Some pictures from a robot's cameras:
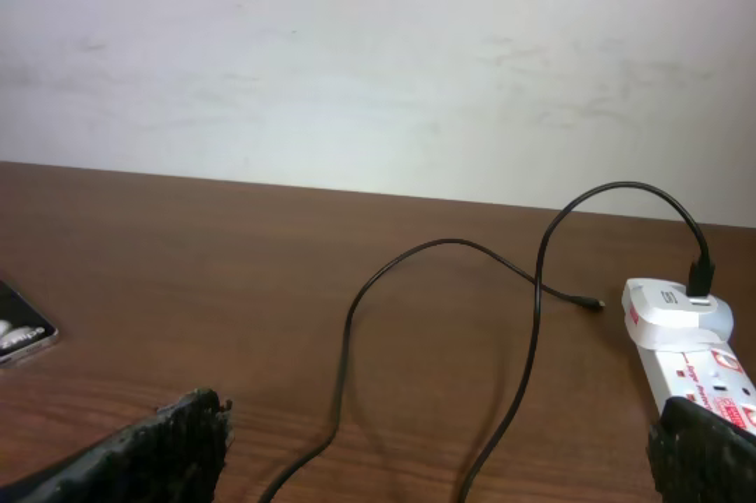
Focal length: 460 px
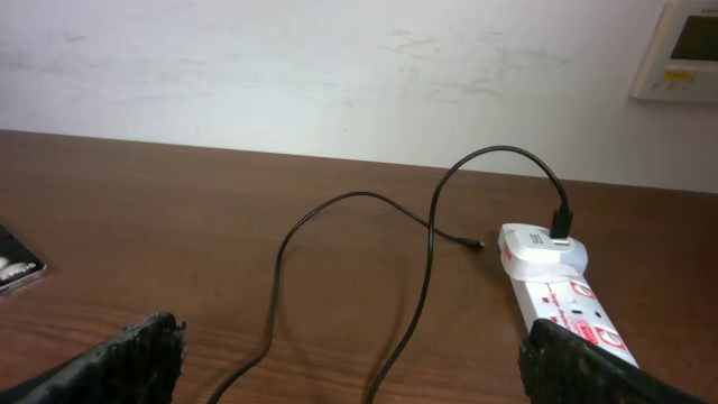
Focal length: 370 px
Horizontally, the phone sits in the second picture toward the left.
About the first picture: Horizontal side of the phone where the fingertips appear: right
